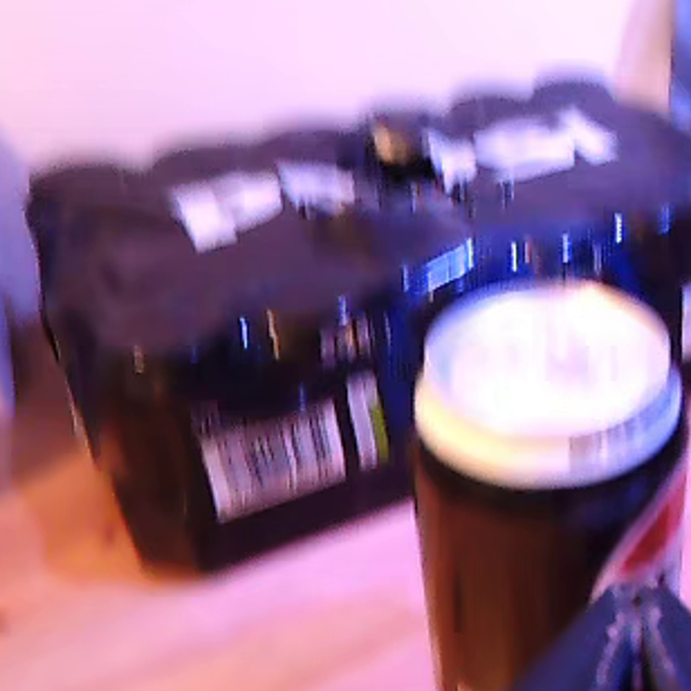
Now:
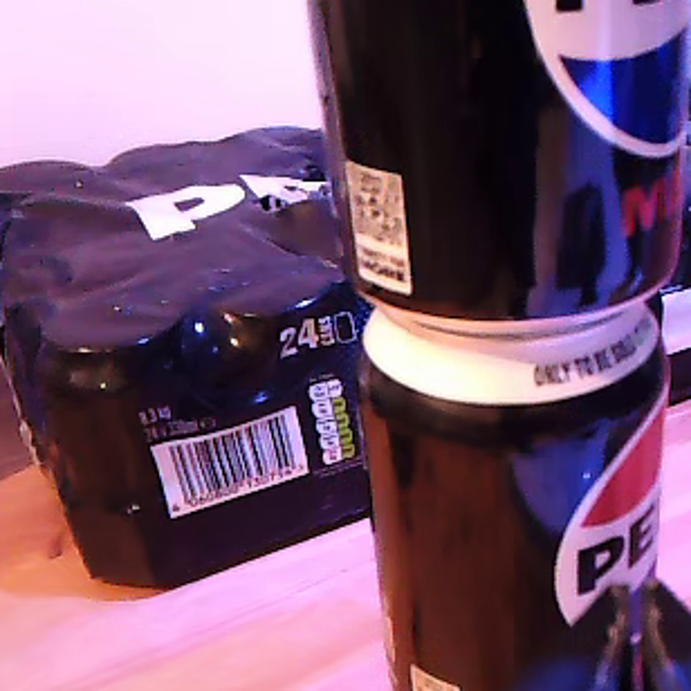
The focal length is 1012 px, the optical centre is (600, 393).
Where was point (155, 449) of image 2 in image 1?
[204, 449]
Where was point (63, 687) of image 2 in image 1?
[122, 674]
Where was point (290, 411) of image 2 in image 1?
[329, 414]
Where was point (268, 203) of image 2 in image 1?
[305, 212]
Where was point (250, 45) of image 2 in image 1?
[282, 41]
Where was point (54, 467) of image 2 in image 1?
[108, 466]
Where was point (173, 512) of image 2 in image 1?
[220, 509]
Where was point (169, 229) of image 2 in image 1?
[211, 234]
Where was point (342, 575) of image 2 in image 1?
[384, 570]
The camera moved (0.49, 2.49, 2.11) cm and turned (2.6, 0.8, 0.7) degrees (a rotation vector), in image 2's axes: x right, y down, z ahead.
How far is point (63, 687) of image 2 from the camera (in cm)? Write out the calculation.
Same point in image 1: (122, 674)
Lens distortion: small
With the camera's turn undone = (122, 674) rotated by (-2.6, -0.8, -0.7) degrees = (102, 732)
Parallax in y = 732 - 687 = 45 px
Pixels from centre = 732 - 393 = 339 px
Depth = (focal length * move down - pixels from centre * move ahead) / parallax = (1012 * 2.49 - 339 * 2.11) / 45 = (2519.88 - 715.29) / 45 = 1804.59 / 45 = 40.1 cm
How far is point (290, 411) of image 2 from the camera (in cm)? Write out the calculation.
Same point in image 1: (329, 414)
Lens distortion: small
With the camera's turn undone = (329, 414) rotated by (-2.6, -0.8, -0.7) degrees = (314, 464)
Parallax in y = 464 - 411 = 53 px
Pixels from centre = 464 - 393 = 71 px
Depth = (focal length * move down - pixels from centre * move ahead) / parallax = (1012 * 2.49 - 71 * 2.11) / 53 = (2519.88 - 149.81) / 53 = 2370.07 / 53 = 44.7 cm
